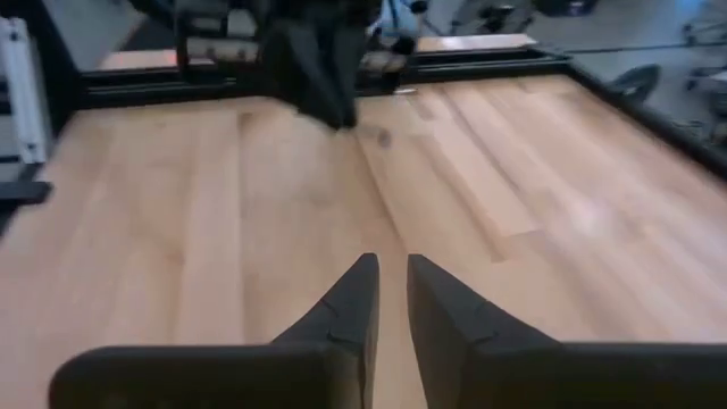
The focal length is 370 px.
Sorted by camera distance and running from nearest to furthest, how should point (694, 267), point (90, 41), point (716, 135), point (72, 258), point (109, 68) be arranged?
point (72, 258), point (694, 267), point (109, 68), point (716, 135), point (90, 41)

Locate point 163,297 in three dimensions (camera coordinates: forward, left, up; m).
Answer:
(0.274, 0.147, -0.067)

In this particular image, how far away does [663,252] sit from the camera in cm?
33.0

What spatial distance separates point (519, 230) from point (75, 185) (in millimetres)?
429

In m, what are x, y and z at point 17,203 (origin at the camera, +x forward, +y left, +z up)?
(0.333, 0.311, 0.003)

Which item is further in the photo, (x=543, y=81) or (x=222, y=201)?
(x=543, y=81)

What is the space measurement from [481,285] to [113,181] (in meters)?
0.361

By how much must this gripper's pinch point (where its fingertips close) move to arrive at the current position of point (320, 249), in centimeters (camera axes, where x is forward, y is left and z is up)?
(20.5, 4.4, -1.8)

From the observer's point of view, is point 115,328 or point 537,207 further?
point 537,207

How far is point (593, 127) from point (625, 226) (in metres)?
0.188

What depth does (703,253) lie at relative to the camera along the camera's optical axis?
33.1 cm

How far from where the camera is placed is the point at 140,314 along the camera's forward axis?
263mm

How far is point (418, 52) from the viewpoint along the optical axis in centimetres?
58.8

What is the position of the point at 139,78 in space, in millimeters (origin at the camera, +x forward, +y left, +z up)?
(488, 295, 170)

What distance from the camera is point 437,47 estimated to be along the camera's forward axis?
0.641m

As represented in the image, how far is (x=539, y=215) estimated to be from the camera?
0.358 metres

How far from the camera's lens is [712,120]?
220.0 cm

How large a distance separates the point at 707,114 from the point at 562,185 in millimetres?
2730

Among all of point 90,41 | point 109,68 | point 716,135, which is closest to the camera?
point 109,68

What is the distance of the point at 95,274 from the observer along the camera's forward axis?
11.27 inches

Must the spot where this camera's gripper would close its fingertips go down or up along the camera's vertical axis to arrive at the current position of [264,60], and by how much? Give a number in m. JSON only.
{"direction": "up", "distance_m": 0.117}

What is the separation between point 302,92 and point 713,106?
10.313 feet

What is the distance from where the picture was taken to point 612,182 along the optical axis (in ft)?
1.313

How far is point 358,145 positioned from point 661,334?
32.0 cm

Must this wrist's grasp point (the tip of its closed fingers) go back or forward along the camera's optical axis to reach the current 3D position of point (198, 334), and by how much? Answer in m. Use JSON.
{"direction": "forward", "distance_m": 0.146}

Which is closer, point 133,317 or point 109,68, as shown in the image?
point 133,317

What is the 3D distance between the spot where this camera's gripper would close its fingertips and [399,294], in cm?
18.5
